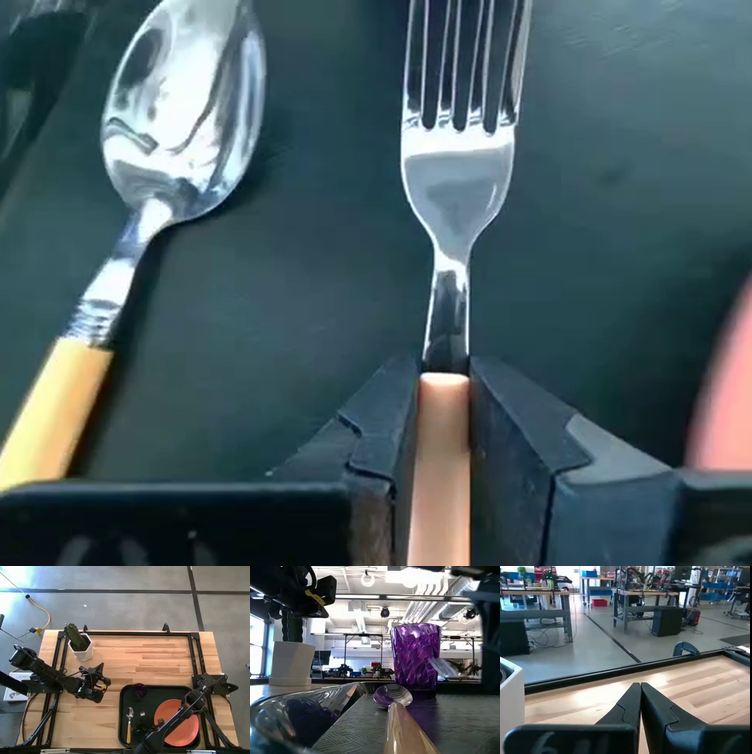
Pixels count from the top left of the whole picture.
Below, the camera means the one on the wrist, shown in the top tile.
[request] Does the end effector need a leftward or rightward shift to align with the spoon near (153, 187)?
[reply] left
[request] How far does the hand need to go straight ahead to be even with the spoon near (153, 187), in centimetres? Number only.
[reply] 4.0
